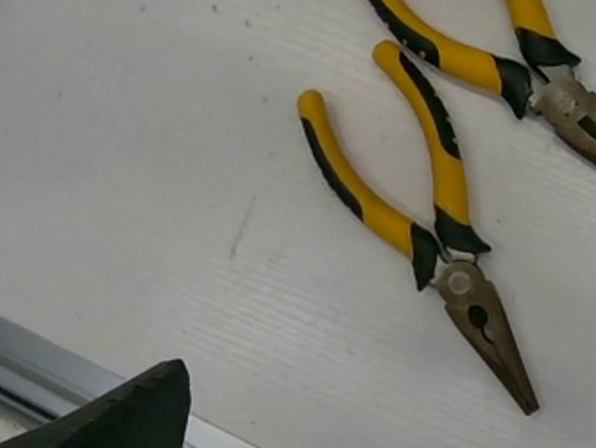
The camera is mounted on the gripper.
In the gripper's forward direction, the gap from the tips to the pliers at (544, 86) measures 15.4 centimetres.
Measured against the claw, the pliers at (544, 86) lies right.
